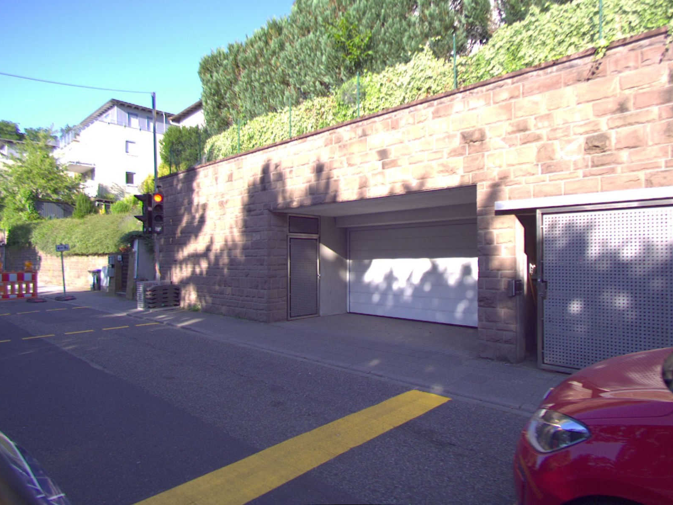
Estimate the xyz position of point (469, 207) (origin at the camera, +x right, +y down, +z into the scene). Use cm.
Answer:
(263, -86, 814)

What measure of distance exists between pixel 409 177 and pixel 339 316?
4.81 m

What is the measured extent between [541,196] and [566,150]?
62 centimetres

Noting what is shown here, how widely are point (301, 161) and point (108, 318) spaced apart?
21.2 ft

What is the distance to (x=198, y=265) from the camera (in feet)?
37.8

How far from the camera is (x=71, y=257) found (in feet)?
72.2

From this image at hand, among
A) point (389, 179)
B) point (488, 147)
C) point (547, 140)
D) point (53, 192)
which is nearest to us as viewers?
point (547, 140)

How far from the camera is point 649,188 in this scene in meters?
4.41

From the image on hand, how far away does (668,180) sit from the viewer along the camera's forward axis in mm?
4353

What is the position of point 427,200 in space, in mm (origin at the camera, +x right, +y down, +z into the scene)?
(1755, -970, 7996)

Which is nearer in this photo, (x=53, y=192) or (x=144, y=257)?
(x=144, y=257)

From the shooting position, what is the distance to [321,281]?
10536 millimetres

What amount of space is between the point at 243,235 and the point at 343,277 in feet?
9.10

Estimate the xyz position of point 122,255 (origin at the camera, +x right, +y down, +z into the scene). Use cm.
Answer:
(-801, 12, 1613)

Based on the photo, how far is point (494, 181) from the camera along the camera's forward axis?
18.9 ft

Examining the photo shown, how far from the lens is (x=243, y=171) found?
10.1 metres

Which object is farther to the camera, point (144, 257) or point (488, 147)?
point (144, 257)

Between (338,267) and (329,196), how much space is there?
3.24 meters

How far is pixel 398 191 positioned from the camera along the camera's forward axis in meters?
6.95

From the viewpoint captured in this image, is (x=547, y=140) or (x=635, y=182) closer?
(x=635, y=182)

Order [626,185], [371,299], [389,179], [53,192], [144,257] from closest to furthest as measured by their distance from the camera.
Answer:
[626,185], [389,179], [371,299], [144,257], [53,192]

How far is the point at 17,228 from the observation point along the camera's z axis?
92.0ft

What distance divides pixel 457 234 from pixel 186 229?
7486 millimetres
